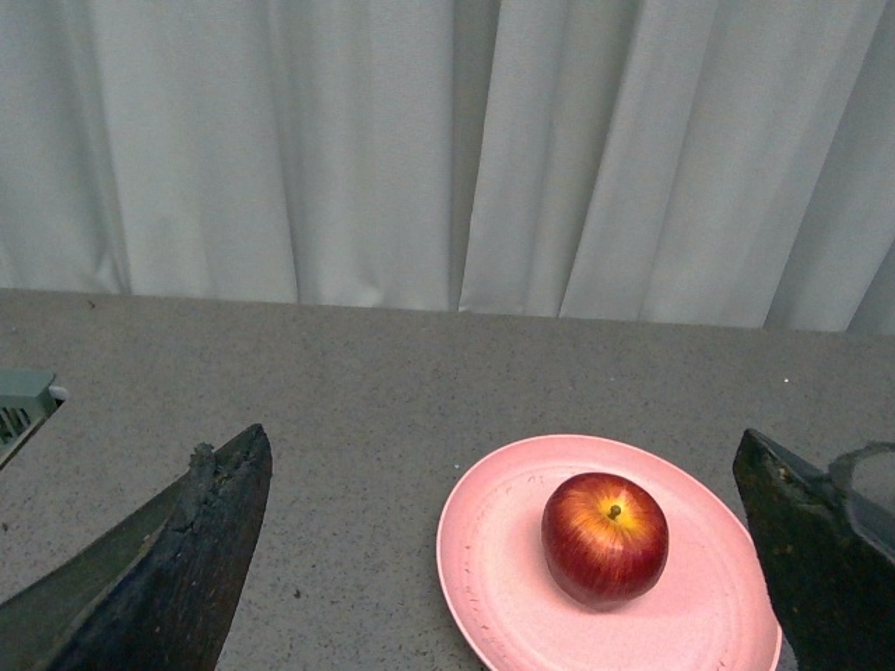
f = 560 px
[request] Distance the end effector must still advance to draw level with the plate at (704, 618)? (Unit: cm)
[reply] About 14.7 cm.
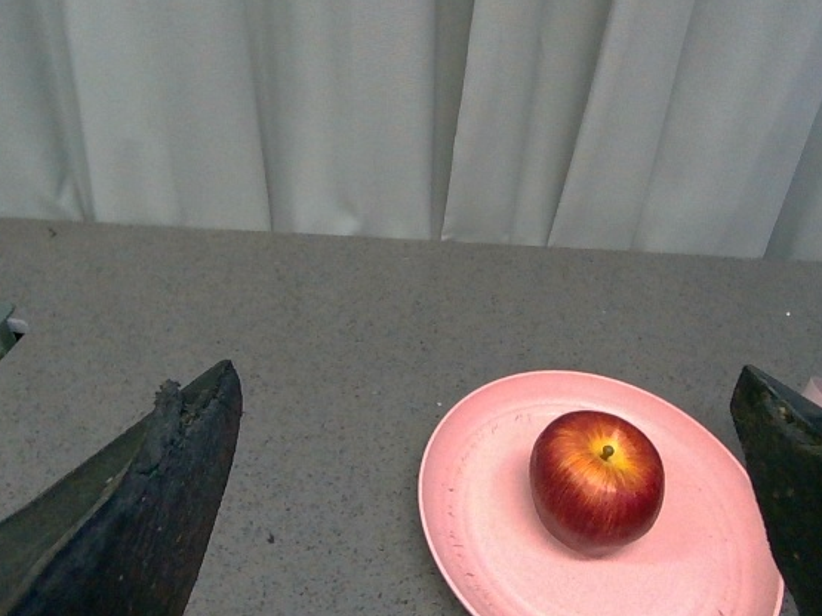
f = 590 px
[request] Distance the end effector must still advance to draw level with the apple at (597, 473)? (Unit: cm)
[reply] About 15.7 cm.
